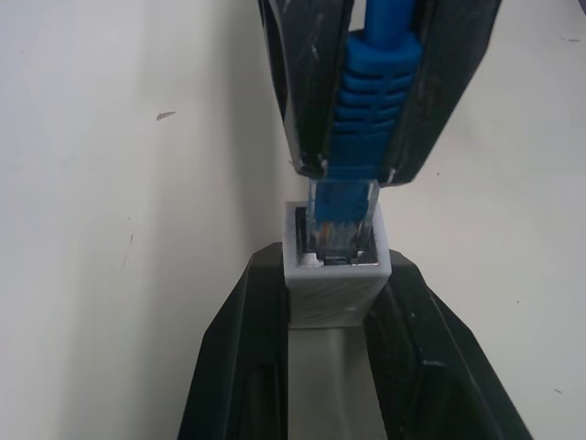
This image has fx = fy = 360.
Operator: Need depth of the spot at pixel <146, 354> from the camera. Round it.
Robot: Maybe 9 centimeters.
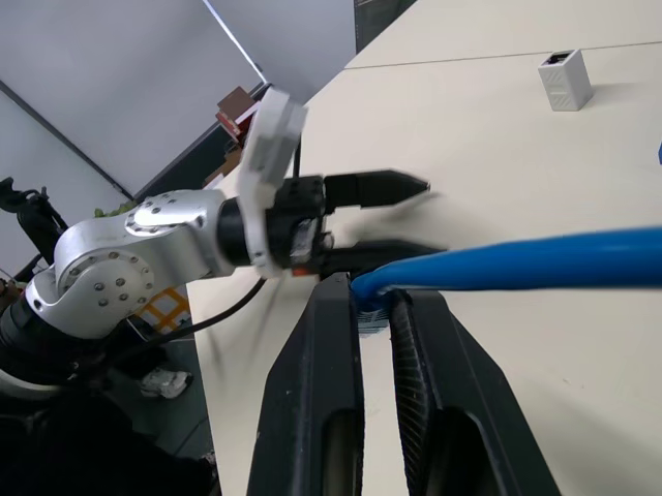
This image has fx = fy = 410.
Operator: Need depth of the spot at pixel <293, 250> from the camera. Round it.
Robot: Maybe 26 centimeters.
